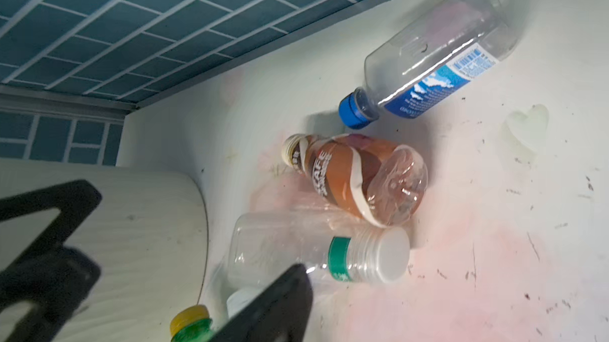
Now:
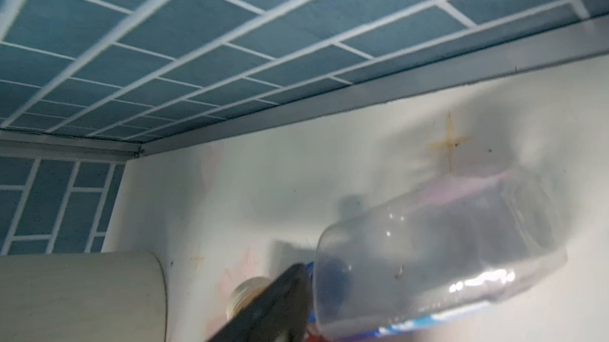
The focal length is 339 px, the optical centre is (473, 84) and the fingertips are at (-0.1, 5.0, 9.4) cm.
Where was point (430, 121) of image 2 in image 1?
[427, 0]
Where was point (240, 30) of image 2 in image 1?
out of view
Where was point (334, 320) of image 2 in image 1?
[385, 94]
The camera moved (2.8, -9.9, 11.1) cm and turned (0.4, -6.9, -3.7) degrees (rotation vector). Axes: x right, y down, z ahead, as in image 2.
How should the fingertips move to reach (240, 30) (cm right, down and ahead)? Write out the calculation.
In image 1: out of view, so can't triangulate
Estimated depth ≈ 21.7 cm
Right of the camera ≈ -15.0 cm
Down from the camera ≈ -3.3 cm
From the fingertips = (right, down, depth) - fingertips = (-15.0, -3.3, 21.7) - (-0.1, 5.0, 9.4) = (-14.9, -8.3, 12.3) cm
Would the fingertips close on that exact spot? no
